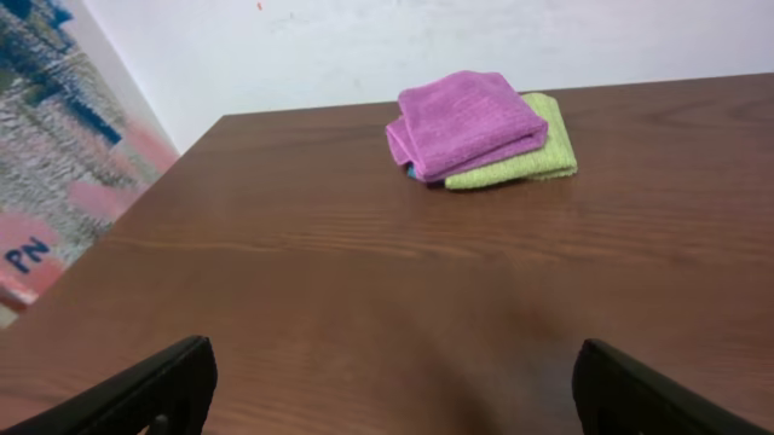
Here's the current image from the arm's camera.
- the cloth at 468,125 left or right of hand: right
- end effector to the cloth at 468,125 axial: 0.365 m
